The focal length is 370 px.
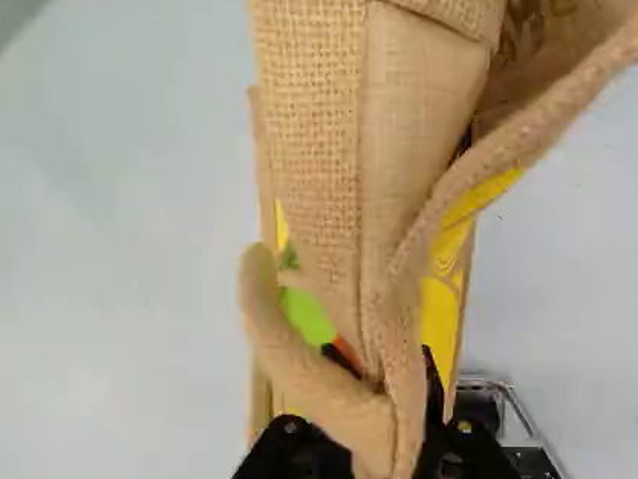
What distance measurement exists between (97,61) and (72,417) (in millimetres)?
955

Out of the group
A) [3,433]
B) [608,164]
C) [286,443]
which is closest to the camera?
[286,443]

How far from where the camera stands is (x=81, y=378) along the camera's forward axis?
42.99 inches

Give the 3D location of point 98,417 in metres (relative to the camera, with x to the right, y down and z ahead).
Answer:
(-0.623, 0.509, 1.096)

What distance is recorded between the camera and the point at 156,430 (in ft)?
3.511

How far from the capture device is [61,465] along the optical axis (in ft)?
3.725

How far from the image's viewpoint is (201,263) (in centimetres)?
99.3

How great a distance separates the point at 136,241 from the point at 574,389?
1.206m

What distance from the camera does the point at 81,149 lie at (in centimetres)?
101.4

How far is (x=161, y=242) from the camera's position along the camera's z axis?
1006mm

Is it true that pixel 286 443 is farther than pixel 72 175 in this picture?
No

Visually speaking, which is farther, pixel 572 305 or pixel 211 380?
pixel 211 380

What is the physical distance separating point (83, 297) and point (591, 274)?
1.320 m

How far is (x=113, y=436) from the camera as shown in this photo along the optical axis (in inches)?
43.10

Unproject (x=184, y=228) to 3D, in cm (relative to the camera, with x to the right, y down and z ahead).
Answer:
(-33.5, -2.3, 99.0)

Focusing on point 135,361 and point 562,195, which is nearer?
point 562,195

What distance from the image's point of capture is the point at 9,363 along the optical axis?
1.125 meters

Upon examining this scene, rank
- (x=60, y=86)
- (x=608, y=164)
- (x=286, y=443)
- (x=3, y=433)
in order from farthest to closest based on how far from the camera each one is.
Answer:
(x=3, y=433)
(x=60, y=86)
(x=608, y=164)
(x=286, y=443)

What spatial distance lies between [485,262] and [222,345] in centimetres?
72.1

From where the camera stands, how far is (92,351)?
1076mm

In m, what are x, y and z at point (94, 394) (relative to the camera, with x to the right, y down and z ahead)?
(-0.627, 0.439, 1.090)

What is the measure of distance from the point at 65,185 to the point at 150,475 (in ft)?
2.739

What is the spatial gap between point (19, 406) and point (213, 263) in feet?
2.436
